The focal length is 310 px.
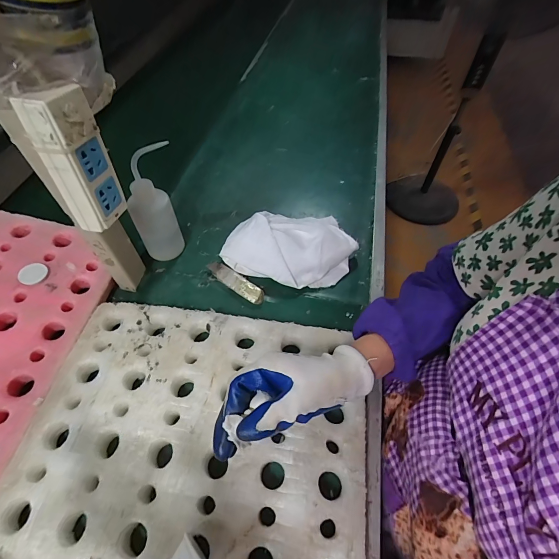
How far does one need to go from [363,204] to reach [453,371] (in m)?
0.41

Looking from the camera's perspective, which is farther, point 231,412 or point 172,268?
point 172,268

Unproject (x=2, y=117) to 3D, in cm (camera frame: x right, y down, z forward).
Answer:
(-24.2, -14.2, 27.3)

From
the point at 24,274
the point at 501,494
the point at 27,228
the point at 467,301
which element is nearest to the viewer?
the point at 501,494

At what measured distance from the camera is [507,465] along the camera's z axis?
0.742 ft

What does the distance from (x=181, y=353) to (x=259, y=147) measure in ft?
1.83

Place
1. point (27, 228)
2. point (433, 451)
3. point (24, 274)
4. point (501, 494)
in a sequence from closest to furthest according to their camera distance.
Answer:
point (501, 494)
point (433, 451)
point (24, 274)
point (27, 228)

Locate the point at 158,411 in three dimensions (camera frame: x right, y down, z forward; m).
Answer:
(-0.137, 0.149, 0.355)

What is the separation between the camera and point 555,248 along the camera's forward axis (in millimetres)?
237

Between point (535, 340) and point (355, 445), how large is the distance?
7.82 inches

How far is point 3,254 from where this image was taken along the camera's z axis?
452 mm

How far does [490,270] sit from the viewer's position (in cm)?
30.7

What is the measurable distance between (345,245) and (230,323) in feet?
0.74

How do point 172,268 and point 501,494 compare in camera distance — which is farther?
point 172,268

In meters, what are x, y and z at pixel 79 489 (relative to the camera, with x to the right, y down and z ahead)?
(-0.201, 0.210, 0.313)

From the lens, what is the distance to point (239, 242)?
1.639 ft

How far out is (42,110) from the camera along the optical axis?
254 millimetres

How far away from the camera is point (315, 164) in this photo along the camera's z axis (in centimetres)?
69.5

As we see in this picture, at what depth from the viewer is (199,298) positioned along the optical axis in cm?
48.4

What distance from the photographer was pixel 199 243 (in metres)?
0.55

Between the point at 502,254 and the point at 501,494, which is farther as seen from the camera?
the point at 502,254

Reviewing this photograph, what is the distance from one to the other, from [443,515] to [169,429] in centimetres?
28.1

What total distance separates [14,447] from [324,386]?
337 millimetres
